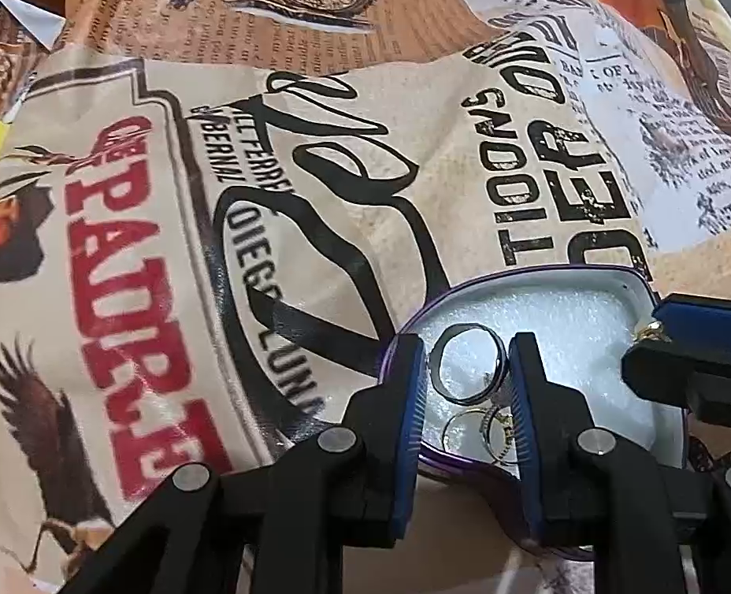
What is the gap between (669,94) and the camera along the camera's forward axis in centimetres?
25.4

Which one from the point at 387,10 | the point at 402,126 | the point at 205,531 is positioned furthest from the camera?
the point at 387,10

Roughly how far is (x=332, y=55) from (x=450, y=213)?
21.6 cm

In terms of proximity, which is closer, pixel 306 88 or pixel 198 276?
pixel 198 276

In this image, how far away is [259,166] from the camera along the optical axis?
200 millimetres

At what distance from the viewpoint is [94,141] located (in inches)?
10.15

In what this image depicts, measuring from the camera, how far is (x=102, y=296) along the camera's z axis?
0.150 m

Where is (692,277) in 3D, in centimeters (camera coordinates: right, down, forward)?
(14.8, -0.5, 18.5)

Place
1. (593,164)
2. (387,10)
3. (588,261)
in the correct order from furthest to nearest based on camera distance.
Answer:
(387,10) → (593,164) → (588,261)

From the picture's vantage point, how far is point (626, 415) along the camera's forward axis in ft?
0.455

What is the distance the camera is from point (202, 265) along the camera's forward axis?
6.55 inches

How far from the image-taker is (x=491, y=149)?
0.207 m

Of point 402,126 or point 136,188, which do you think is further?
point 402,126

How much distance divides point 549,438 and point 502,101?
18.7cm

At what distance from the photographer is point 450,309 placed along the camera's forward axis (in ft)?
0.487

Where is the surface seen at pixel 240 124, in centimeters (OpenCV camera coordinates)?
(-6.3, -8.0, 21.8)

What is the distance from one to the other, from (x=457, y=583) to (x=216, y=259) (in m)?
0.135

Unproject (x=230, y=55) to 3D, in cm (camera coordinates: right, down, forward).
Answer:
(-10.3, -16.3, 30.3)

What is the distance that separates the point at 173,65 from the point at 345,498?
1.031 ft

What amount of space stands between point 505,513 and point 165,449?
10.6 cm

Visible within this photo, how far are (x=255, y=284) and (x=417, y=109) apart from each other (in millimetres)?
145

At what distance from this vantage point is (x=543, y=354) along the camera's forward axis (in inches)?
5.79

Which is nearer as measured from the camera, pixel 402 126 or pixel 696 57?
pixel 402 126
